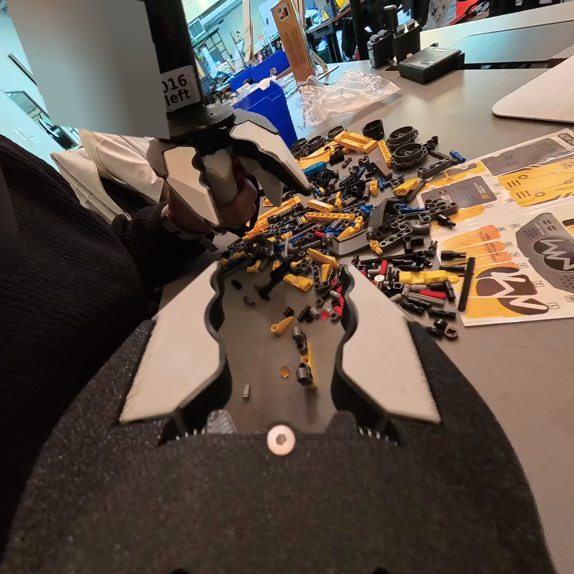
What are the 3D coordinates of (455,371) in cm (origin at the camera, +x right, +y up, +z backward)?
(5.0, -2.5, -7.2)

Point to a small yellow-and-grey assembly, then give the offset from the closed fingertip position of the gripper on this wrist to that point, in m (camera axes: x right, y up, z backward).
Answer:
[305, 363], offset (0.013, -0.069, -0.018)

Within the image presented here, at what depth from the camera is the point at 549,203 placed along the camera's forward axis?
0.182 metres

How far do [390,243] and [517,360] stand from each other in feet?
0.398

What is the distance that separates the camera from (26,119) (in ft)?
10.545

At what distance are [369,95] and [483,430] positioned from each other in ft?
1.941

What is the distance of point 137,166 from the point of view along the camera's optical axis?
0.842 metres

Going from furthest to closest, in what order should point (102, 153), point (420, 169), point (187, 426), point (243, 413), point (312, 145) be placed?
1. point (102, 153)
2. point (312, 145)
3. point (420, 169)
4. point (243, 413)
5. point (187, 426)

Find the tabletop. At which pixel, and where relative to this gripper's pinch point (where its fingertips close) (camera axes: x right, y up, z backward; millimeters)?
(497, 372), offset (117, -62, 19)

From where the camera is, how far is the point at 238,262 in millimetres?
316

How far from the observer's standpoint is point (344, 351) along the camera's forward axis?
7.8 cm

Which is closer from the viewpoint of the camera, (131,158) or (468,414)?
(468,414)

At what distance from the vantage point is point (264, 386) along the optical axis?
0.629ft

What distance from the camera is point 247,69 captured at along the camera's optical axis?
2.164m

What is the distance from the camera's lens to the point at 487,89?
322 mm

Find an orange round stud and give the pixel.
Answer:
(284, 371)

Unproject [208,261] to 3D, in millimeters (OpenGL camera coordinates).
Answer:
(-118, 39, -364)

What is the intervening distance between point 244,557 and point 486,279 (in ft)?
0.660

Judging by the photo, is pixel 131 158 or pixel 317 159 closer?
pixel 317 159

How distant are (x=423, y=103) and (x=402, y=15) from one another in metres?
5.436

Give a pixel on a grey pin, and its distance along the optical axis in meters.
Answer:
(246,392), 0.190 meters
